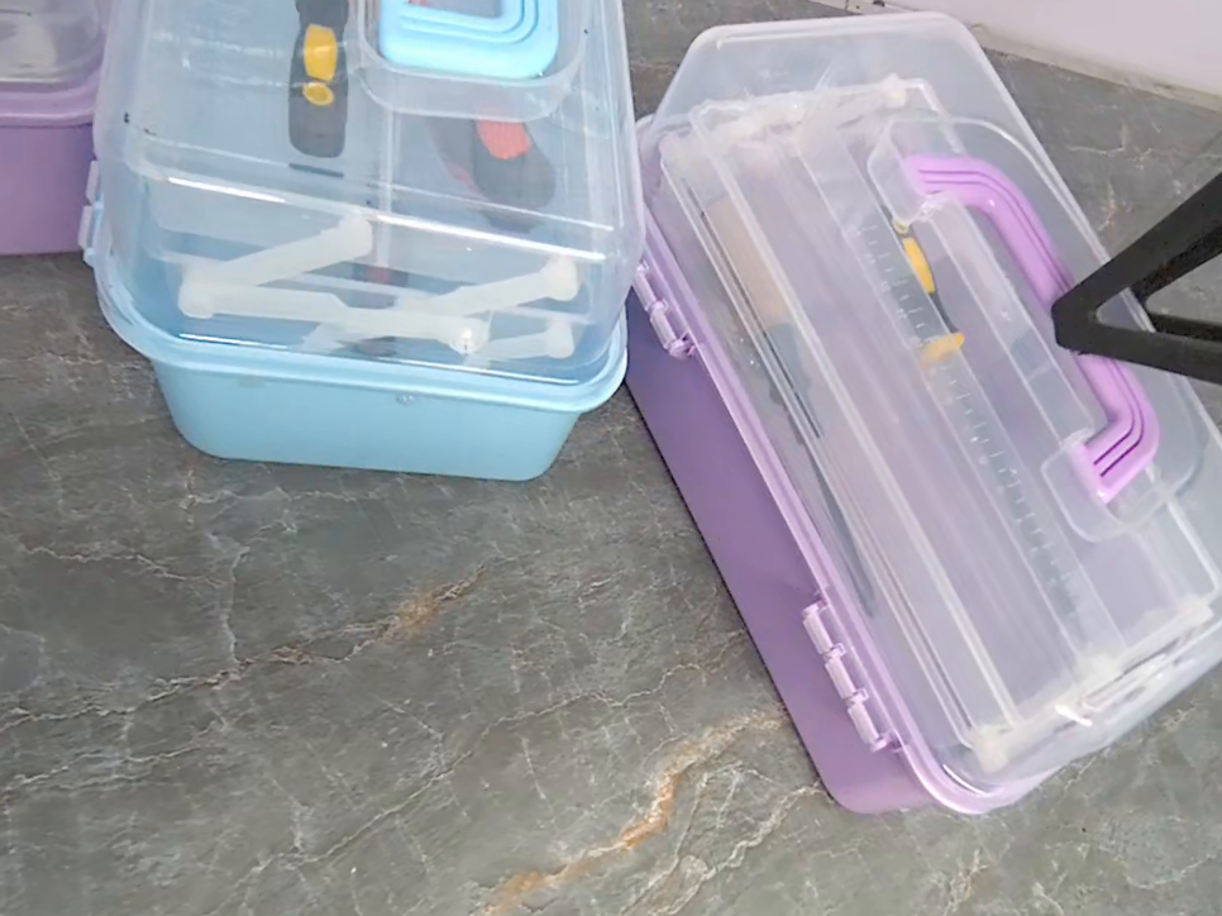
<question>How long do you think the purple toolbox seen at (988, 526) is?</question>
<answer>Roughly 0.270 m.</answer>
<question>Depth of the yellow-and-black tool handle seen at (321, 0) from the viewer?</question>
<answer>Roughly 0.253 m.</answer>
